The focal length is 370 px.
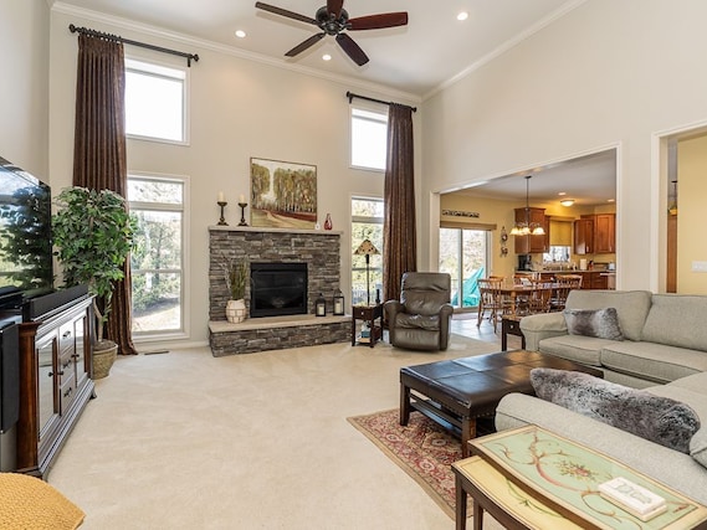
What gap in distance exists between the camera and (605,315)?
3438 millimetres

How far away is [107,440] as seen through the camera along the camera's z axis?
2.54 meters

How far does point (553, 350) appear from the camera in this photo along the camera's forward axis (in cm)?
347

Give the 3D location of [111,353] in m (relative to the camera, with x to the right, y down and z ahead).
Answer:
(-2.48, 0.90, 3.80)

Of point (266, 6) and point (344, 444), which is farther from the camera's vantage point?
point (266, 6)

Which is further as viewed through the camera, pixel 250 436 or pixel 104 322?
pixel 104 322

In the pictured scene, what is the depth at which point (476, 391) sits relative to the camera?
2.22 meters

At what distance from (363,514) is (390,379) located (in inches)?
79.6

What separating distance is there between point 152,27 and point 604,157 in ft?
18.7

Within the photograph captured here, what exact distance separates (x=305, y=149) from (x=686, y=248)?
16.8 feet

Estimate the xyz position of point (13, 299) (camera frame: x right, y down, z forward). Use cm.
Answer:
(-216, 22, 235)

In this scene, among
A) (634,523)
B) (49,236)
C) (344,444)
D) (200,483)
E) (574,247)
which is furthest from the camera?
(574,247)

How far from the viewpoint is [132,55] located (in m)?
4.68

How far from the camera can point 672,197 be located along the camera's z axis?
18.9 ft

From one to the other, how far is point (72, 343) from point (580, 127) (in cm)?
531

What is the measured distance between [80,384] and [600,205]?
12.0 meters

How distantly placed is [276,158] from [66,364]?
386cm

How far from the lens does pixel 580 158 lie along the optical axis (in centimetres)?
425

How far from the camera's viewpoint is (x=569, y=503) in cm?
103

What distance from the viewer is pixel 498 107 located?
17.0ft

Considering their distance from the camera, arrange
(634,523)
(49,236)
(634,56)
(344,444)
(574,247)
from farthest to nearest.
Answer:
(574,247), (634,56), (49,236), (344,444), (634,523)

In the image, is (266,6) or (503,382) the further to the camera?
(266,6)

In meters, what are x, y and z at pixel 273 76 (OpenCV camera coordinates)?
(-1.18, -2.80, 5.52)
